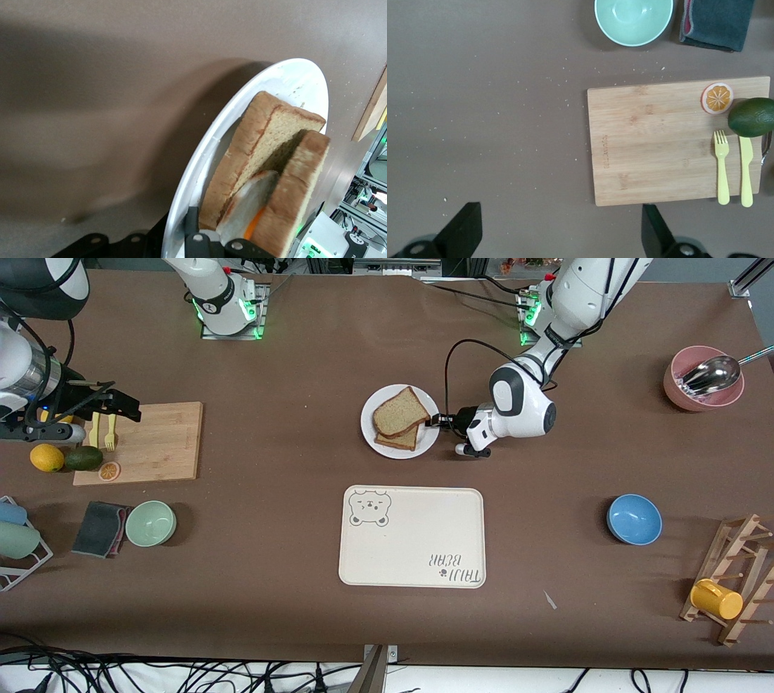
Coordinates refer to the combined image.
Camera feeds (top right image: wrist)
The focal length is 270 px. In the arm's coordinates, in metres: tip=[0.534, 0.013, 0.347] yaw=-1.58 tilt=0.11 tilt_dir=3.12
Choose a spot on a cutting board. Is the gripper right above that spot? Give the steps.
Cutting board: pixel (671, 138)
Where the gripper would land: (574, 101)
Gap right in the image: about 0.180 m
Gap up in the image: about -0.070 m
Image right, in the arm's axes = (cos(yaw), sin(yaw)) = (cos(-1.58), sin(-1.58)) = (-0.009, -1.000)
Image up, in the arm's axes = (-sin(yaw), cos(yaw)) = (1.000, -0.009)
Move = gap right * image right + gap up * image up = 0.180 * (-0.009, -1.000) + (-0.070) * (1.000, -0.009) = (-0.072, -0.179) m
New position = tip + move = (0.534, 0.013) + (-0.072, -0.179) = (0.462, -0.166) m
Distance to move = sqrt((-0.072)^2 + (-0.179)^2) = 0.193 m
Lined up (within 0.02 m)? 0.193 >= 0.02, so no
